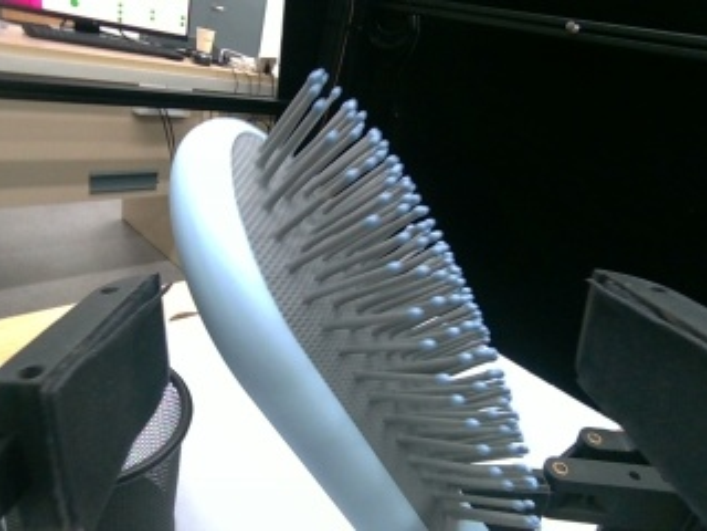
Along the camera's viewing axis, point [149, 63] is 130.0cm out.
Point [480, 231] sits 134.6cm from the camera.
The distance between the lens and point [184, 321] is 46.0cm.
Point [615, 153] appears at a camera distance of 106.3cm.
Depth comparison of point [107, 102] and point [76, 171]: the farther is point [76, 171].
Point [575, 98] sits 109.7cm from the camera.
